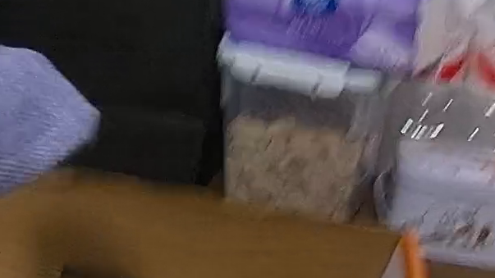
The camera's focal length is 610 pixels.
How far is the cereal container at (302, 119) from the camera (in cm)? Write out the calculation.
Physical span ≈ 10.9 cm
Opposite edges: (225, 118), (376, 149)
Span in the image = √((376 - 225)² + (149 - 118)²) = 154 px
Distance from the camera = focal length · physical span / span in the image = 610 · 10.9 / 154 = 43.2 cm
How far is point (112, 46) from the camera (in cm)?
45.4
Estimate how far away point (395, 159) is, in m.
0.417
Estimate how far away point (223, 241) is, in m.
0.322
